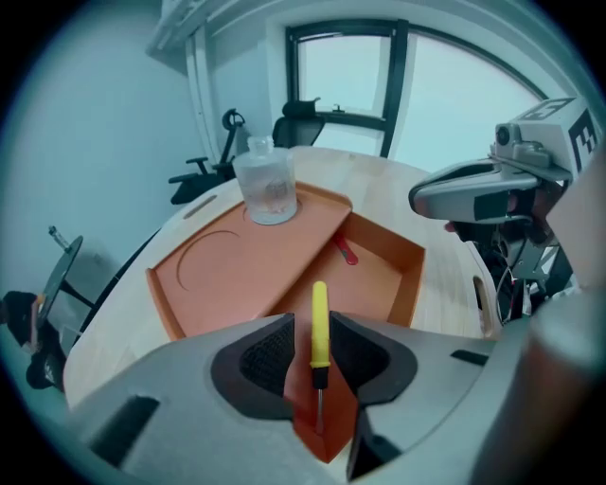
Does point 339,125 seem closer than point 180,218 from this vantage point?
No

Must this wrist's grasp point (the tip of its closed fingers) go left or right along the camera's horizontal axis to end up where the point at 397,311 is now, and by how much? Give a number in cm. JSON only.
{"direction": "right", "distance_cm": 9.8}

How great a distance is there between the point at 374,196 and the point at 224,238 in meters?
0.365

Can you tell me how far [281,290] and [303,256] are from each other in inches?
1.55

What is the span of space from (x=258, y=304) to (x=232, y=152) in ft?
6.017

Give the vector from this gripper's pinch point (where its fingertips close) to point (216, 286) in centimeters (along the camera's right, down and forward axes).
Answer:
(-8.9, -1.4, 0.3)

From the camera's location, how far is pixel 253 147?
0.399 feet

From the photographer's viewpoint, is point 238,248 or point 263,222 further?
point 263,222

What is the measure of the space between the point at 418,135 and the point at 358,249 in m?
1.326

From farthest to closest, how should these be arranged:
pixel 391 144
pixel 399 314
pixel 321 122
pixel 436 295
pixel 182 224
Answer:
pixel 391 144 → pixel 321 122 → pixel 182 224 → pixel 436 295 → pixel 399 314

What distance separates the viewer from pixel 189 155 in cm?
123.8

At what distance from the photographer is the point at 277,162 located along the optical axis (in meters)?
0.119

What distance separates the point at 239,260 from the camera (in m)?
0.133

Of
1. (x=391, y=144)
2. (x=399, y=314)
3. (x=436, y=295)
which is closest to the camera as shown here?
(x=399, y=314)

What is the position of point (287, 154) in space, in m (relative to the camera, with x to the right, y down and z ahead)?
(-0.020, -0.088, 0.130)

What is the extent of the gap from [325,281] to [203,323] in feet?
0.482

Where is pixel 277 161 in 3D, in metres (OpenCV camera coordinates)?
(-0.026, -0.074, 0.119)

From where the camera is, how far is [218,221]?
6.82 inches

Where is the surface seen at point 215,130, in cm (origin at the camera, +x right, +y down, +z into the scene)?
(-89.9, -110.9, 105.2)

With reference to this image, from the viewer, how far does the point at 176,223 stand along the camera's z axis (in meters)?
0.290

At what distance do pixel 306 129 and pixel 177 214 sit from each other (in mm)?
919

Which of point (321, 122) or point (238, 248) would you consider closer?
point (238, 248)

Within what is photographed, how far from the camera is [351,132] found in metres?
1.029

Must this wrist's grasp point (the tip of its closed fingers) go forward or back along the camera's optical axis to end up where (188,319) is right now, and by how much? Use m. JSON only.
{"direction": "back", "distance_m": 0.020}

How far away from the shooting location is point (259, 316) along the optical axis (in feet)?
0.325

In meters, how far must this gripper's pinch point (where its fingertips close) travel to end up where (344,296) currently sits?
0.080

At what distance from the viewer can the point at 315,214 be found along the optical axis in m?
0.181
